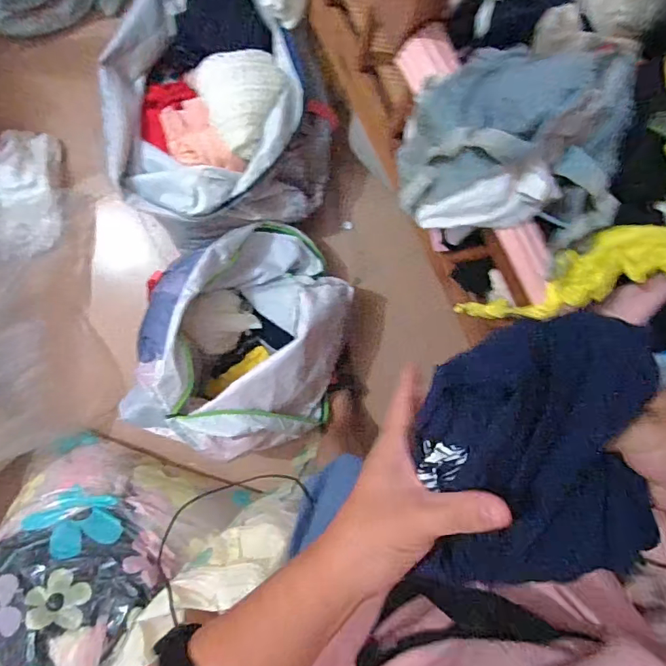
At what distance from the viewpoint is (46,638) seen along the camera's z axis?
92.0 cm

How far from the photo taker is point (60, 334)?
116.1 centimetres

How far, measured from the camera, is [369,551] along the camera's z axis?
0.282m

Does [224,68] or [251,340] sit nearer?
[224,68]

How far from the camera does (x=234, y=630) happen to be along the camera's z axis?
28.0 centimetres

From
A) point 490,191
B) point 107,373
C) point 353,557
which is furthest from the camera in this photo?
point 107,373

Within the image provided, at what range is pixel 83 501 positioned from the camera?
1.041 metres

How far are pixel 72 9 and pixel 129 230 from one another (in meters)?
0.537

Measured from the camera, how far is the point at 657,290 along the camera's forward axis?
21.26 inches

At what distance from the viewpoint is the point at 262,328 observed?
3.656 feet

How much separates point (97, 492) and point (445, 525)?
1.017m

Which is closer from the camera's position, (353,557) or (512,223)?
(353,557)

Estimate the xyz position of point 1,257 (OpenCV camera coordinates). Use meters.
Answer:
(-0.744, -0.170, 1.063)

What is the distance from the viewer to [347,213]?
1.241 meters

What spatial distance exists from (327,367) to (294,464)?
28.9 cm

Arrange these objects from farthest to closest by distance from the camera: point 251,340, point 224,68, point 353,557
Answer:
point 251,340 > point 224,68 > point 353,557

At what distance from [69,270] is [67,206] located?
161 mm

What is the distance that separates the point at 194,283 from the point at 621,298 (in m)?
0.731

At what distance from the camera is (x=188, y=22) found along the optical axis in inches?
39.24

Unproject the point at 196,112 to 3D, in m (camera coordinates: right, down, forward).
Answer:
(-0.292, -0.472, 0.987)

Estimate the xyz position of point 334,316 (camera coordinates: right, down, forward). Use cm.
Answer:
(0.5, -3.7, 104.2)

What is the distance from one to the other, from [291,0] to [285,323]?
626 millimetres

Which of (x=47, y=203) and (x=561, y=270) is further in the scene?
(x=47, y=203)
